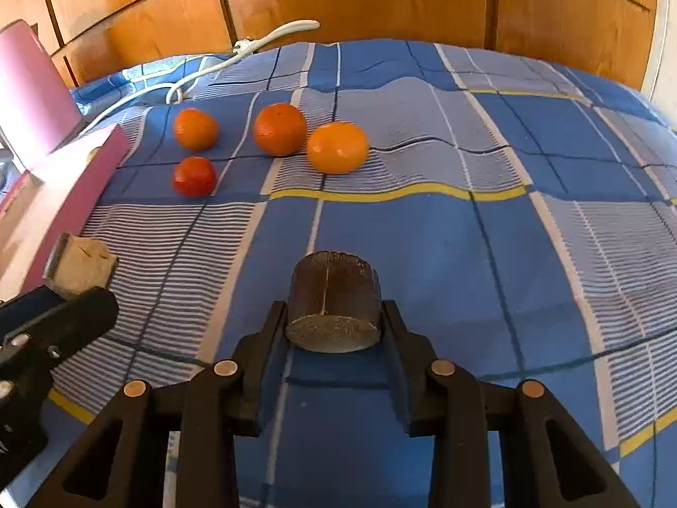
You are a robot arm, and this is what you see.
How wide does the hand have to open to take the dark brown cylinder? Approximately 3.2 centimeters.
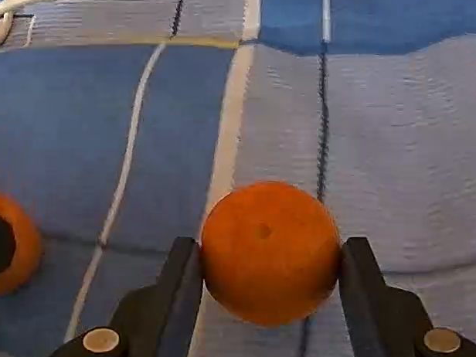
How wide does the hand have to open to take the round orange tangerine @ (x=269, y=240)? Approximately 3.5 centimeters.
